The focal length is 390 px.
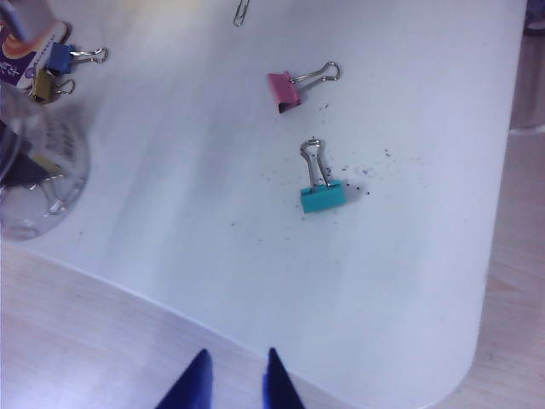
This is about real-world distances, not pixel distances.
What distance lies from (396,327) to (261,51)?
20.8 centimetres

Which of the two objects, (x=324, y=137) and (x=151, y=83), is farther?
(x=151, y=83)

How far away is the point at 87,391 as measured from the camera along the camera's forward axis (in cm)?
29.8

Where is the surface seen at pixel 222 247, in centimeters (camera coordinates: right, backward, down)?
(-3.5, -24.6, 2.8)

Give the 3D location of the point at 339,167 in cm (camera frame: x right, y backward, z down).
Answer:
(3.9, -24.4, -2.3)

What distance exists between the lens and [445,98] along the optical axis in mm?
242

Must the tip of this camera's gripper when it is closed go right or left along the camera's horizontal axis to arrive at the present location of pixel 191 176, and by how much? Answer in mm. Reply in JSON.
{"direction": "left", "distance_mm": 51}

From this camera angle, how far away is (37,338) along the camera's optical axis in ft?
1.05

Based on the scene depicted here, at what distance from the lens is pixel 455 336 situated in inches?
7.99

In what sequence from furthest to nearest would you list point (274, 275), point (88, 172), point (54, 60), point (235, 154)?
point (54, 60) → point (88, 172) → point (235, 154) → point (274, 275)

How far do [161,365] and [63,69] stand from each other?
0.25 metres

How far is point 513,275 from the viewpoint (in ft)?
0.85

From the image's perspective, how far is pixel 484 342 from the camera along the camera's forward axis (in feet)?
0.82

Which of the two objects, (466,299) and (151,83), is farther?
(151,83)

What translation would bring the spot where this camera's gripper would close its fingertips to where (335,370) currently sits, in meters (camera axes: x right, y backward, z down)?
(0.041, -0.115, 0.053)

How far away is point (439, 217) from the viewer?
0.22 m

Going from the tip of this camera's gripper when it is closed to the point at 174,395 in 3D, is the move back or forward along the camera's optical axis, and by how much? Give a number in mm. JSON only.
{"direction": "back", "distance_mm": 17}

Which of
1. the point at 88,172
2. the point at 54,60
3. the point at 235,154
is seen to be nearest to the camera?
the point at 235,154

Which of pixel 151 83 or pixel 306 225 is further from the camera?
pixel 151 83

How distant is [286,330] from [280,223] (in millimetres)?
63

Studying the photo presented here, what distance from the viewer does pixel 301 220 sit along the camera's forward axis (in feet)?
0.79

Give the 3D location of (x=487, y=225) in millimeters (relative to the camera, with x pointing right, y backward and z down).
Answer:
(116, -215, 12)

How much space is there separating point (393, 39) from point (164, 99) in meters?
0.17

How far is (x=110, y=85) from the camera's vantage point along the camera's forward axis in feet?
1.01

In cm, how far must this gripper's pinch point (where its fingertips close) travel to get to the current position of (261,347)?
13.5

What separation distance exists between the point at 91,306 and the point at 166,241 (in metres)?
0.12

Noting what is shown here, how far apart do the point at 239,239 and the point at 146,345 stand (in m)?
0.13
